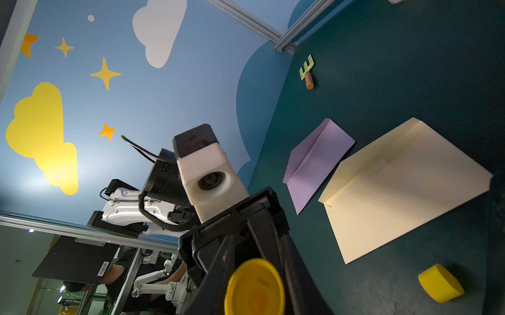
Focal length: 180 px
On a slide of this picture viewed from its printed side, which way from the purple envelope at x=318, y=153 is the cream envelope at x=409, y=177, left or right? right
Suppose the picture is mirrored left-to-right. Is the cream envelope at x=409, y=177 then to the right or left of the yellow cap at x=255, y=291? left
